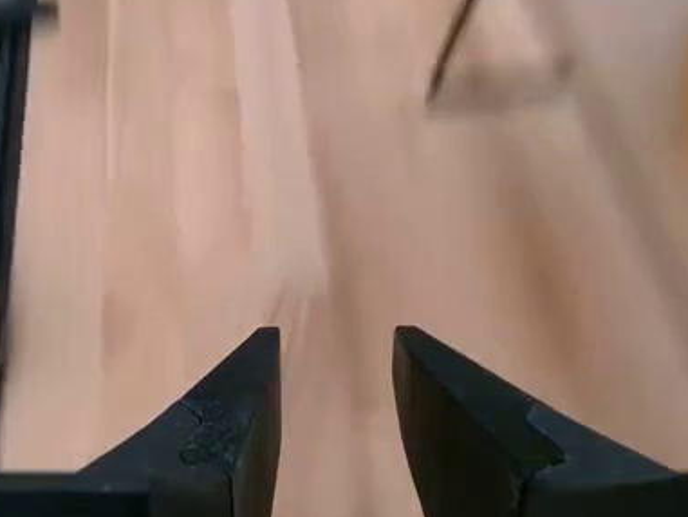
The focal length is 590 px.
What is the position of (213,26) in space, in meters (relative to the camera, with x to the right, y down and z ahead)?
(-0.100, -0.178, 0.439)

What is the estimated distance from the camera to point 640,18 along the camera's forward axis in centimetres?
48.8

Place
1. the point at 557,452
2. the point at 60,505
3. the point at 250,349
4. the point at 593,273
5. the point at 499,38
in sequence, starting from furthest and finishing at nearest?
the point at 499,38
the point at 593,273
the point at 250,349
the point at 557,452
the point at 60,505

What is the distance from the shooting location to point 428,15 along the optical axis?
46.6 cm

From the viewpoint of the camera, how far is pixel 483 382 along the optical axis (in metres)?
0.083

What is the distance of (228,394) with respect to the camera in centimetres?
7.6

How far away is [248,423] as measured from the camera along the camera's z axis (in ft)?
0.224

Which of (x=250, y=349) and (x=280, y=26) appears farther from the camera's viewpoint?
(x=280, y=26)

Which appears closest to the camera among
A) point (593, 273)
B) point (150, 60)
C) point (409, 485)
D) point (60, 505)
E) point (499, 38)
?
point (60, 505)

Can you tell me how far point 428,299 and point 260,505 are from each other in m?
0.293

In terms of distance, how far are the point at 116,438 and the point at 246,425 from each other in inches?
10.98

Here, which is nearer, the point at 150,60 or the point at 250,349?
the point at 250,349

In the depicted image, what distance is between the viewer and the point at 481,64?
0.450m

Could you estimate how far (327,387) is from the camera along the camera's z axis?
33.6 centimetres

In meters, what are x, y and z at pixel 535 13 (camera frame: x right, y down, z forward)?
(0.151, -0.195, 0.478)

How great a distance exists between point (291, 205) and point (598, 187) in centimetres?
21.0

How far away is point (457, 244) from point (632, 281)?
0.112m

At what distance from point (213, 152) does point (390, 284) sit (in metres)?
0.148

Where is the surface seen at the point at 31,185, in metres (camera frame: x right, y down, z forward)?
(-0.205, -0.048, 0.367)

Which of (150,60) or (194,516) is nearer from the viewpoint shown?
(194,516)

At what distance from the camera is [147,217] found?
367mm

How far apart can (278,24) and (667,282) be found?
325mm

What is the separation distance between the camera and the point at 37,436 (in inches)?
12.01
